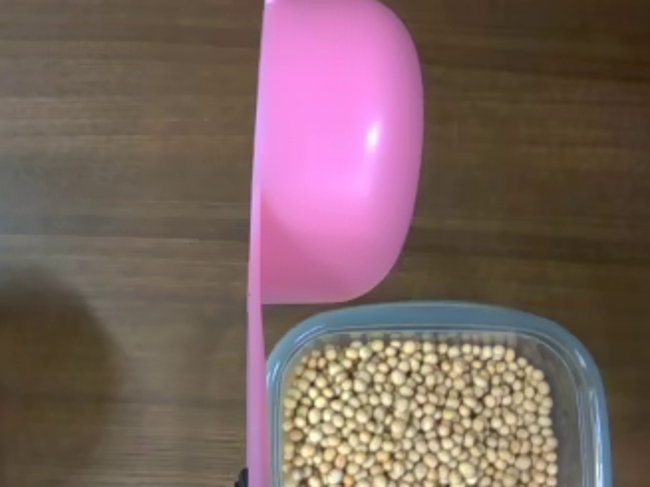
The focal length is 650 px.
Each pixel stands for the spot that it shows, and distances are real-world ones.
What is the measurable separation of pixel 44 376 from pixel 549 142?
0.340 m

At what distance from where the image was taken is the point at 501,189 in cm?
41.0

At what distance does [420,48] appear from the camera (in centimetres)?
43.2

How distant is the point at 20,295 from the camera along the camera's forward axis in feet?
1.228

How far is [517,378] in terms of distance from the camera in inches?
13.46

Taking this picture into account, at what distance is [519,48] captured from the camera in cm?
43.6

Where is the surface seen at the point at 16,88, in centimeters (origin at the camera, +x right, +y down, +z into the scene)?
(-20.2, -10.1, 41.0)

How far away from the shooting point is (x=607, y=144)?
42.2 centimetres

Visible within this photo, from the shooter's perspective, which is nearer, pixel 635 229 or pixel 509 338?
pixel 509 338

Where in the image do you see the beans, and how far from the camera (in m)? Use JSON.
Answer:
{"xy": [422, 434], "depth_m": 0.319}

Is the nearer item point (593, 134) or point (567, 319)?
point (567, 319)

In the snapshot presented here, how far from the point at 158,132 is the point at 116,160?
0.104 feet

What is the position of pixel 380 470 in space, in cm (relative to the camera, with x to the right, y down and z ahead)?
(2.6, 10.9, 30.7)

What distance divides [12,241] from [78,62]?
0.126m

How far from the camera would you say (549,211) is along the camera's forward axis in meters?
0.407

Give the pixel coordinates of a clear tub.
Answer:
[587,426]

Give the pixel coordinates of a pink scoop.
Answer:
(332, 150)

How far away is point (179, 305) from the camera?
14.92 inches

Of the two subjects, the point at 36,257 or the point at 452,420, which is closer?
the point at 452,420

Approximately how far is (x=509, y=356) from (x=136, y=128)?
0.262m
